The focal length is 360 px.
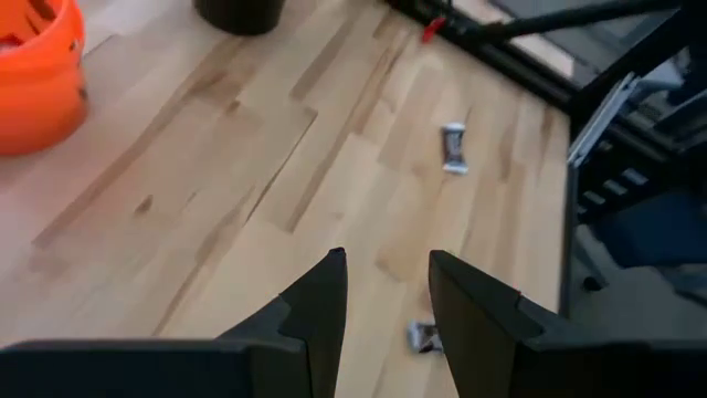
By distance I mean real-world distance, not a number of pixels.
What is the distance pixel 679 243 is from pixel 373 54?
1.102m

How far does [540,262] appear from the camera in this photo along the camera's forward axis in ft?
1.479

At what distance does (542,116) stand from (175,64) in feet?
1.810

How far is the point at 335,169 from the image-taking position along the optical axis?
40.7 cm

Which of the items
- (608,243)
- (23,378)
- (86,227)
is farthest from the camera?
(608,243)

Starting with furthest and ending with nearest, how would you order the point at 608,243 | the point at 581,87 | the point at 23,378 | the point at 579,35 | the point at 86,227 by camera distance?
the point at 579,35 > the point at 608,243 > the point at 581,87 > the point at 86,227 > the point at 23,378

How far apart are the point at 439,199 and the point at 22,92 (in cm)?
39.1

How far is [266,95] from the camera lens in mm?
419

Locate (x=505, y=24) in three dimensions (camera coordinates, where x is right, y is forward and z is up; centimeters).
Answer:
(23.3, 55.7, 27.9)

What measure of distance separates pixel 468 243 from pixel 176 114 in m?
0.354

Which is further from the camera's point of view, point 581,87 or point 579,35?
point 579,35

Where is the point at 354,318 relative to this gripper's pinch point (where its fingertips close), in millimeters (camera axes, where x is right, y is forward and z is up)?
(-13, 230, -91)

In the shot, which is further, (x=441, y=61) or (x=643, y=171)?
(x=643, y=171)

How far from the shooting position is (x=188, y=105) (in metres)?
0.379

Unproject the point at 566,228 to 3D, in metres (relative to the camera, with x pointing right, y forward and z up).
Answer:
(0.291, 0.493, -0.036)

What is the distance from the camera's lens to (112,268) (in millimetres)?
290

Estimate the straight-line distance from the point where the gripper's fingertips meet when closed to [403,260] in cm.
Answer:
28.2

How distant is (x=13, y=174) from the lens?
11.64 inches

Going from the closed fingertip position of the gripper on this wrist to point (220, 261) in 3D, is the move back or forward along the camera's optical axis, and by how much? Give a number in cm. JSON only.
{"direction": "forward", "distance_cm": 21.2}

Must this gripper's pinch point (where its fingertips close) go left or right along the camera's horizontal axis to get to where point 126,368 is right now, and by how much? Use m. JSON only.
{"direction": "left", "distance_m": 0.033}

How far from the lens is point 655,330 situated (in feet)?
5.341

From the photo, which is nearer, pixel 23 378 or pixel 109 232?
pixel 23 378

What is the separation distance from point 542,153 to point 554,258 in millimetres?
176

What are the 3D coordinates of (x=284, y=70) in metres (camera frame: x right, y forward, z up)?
(-0.090, 0.446, 0.165)

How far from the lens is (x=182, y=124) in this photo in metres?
0.367

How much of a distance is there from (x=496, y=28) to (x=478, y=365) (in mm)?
612

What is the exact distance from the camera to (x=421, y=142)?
47.2cm
